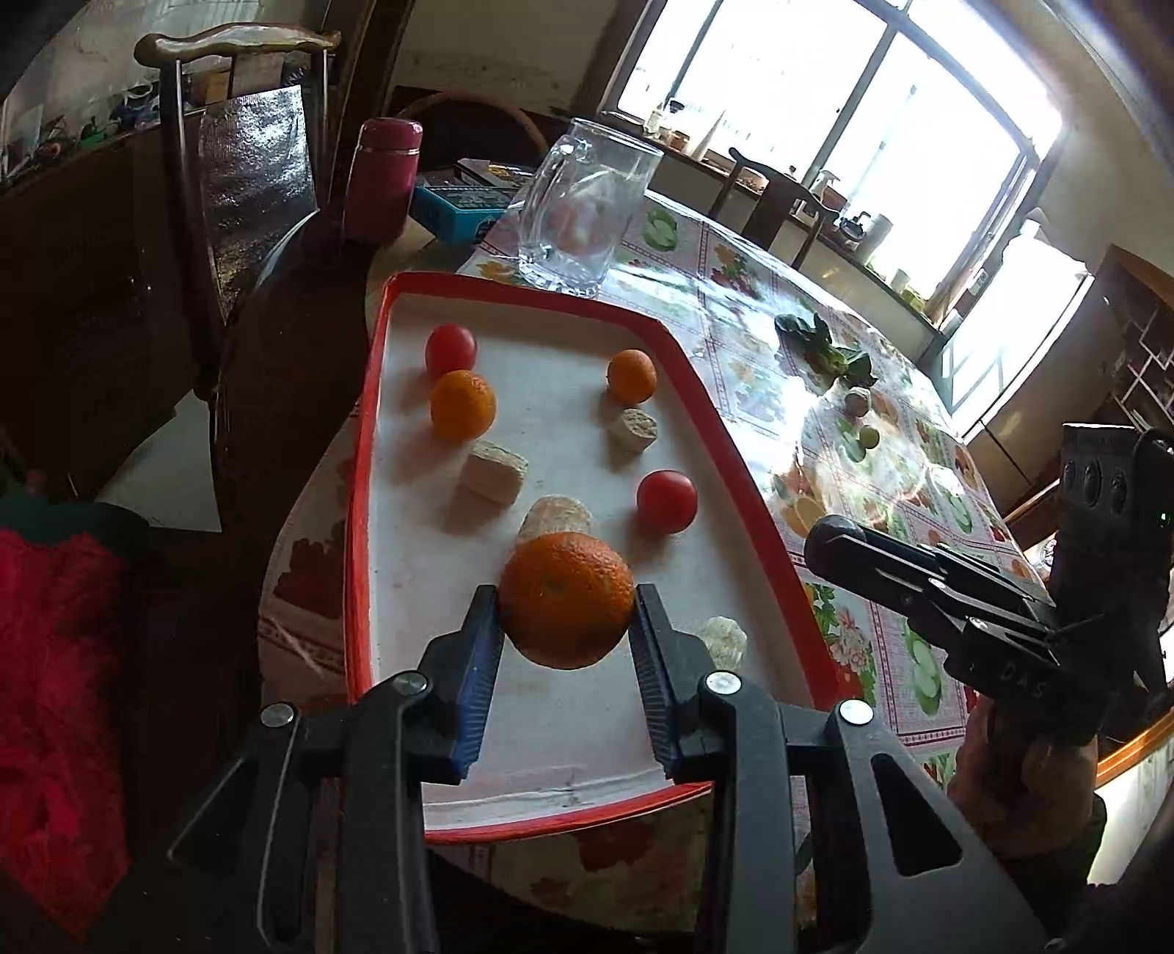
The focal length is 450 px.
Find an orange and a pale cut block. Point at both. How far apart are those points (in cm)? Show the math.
Orange: pixel (564, 591), depth ≈ 10.4 cm
Pale cut block: pixel (495, 472), depth ≈ 19.7 cm
Difference across the image ≈ 4.2 cm
Depth difference = 19.7 - 10.4 = 9.3 cm
Straight-line distance = √(difference across the image² + depth difference²) = √(4.2² + 9.3²) = 10.2 cm
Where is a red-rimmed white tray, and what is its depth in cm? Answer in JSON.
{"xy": [564, 759], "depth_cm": 14.8}
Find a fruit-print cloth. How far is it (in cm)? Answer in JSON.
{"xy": [682, 269], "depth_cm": 49.0}
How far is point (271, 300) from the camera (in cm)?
29.4
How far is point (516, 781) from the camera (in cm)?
13.6
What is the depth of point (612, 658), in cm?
18.1
